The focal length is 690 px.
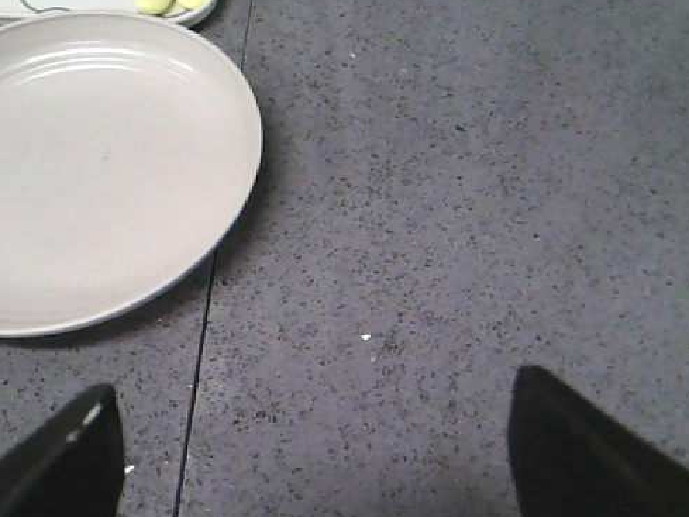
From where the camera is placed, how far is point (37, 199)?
341mm

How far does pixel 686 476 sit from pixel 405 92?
316mm

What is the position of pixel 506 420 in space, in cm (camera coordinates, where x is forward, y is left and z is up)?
(27.9, -6.4, -6.4)

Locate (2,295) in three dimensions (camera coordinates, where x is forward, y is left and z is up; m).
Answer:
(0.309, 0.155, -0.017)

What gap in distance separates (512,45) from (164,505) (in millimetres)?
300

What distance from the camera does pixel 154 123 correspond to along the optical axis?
1.195 feet

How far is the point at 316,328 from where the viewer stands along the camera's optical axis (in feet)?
0.989

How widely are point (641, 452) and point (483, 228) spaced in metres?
0.245

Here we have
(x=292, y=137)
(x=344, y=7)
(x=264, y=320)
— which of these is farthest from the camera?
(x=344, y=7)

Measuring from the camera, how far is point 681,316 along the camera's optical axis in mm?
302

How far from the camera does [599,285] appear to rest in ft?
1.020

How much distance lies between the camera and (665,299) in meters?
0.307

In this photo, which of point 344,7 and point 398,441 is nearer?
point 398,441

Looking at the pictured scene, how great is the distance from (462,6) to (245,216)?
0.634 ft

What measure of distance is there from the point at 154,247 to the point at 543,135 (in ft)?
0.667

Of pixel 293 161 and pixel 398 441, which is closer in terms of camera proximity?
pixel 398 441

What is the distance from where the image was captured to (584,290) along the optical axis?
1.015 feet

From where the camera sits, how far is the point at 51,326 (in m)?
0.274

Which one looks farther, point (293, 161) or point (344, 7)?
point (344, 7)

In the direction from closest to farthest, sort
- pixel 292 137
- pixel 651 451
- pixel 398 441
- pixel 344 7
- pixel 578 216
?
pixel 651 451
pixel 398 441
pixel 578 216
pixel 292 137
pixel 344 7

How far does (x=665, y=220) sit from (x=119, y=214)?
26.0 centimetres

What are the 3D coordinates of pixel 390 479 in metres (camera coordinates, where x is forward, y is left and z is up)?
(0.267, -0.018, -0.084)

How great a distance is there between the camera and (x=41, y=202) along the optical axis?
1.115 feet
